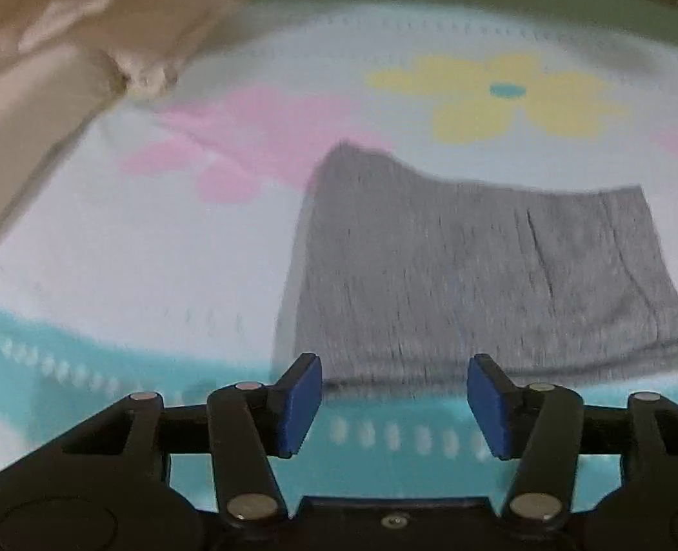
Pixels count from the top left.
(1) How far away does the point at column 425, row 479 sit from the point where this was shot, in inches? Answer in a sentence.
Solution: Seen from the camera, the point at column 425, row 479 lies at a depth of 10.0 in.
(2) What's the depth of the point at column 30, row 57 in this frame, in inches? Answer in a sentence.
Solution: The camera sees the point at column 30, row 57 at a depth of 19.6 in.
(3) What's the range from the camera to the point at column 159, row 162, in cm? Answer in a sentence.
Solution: Along the camera's viewing axis, the point at column 159, row 162 is 47.1 cm out.
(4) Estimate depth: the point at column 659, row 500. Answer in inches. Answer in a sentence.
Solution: The distance from the camera to the point at column 659, row 500 is 2.1 in.
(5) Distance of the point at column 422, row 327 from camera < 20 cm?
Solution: no
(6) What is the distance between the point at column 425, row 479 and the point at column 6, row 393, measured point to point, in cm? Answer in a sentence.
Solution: Between the point at column 425, row 479 and the point at column 6, row 393, the distance is 31.3 cm.
